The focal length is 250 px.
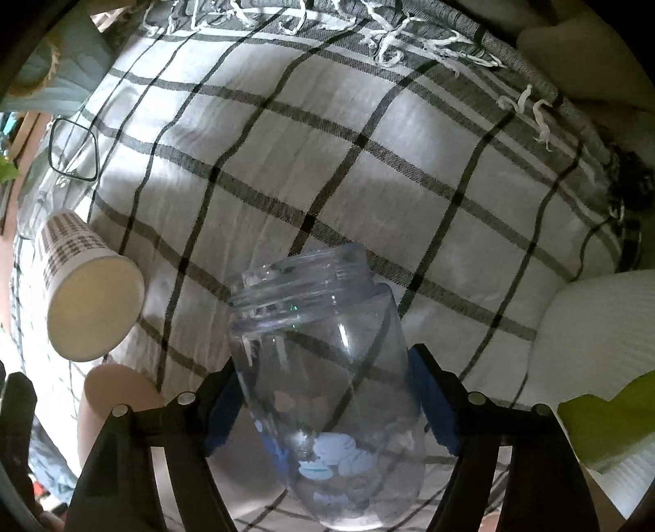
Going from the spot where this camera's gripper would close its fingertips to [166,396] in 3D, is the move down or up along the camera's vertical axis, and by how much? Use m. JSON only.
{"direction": "down", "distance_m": 0.043}

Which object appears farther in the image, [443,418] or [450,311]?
[450,311]

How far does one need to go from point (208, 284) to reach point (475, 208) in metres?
0.155

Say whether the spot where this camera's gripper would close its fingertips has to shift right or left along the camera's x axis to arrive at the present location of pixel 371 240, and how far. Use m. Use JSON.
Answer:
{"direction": "right", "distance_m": 0.019}

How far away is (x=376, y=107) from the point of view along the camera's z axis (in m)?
0.116

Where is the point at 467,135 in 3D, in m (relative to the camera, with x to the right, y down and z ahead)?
(0.082, -0.088, 0.117)

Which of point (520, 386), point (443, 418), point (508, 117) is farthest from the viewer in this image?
point (520, 386)

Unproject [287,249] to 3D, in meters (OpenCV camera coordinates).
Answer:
(-0.022, -0.016, 0.125)

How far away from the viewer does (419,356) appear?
98 mm

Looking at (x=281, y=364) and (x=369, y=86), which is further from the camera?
(x=369, y=86)

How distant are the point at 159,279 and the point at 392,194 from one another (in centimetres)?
14.2

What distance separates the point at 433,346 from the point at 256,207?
0.399ft

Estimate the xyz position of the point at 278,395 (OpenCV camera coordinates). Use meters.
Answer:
(-0.020, 0.042, 0.085)

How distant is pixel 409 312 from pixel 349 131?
10.2 cm

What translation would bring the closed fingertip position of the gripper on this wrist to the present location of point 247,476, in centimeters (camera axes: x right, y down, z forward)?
(-6.4, 10.9, 0.9)

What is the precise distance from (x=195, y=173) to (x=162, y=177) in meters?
0.026

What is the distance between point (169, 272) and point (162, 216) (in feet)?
0.113

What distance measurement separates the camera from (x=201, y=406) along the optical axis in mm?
70

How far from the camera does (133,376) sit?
0.404 feet

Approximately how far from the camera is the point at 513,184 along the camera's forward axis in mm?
120

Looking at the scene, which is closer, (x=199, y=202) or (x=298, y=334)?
(x=298, y=334)

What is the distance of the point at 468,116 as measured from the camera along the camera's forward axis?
4.48 inches

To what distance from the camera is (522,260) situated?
0.124 metres

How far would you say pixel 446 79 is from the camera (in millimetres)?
106

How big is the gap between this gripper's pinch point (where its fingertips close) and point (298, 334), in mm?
47

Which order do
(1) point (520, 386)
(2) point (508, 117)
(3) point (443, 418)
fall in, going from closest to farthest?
1. (3) point (443, 418)
2. (2) point (508, 117)
3. (1) point (520, 386)

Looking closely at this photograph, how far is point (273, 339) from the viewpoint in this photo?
88mm
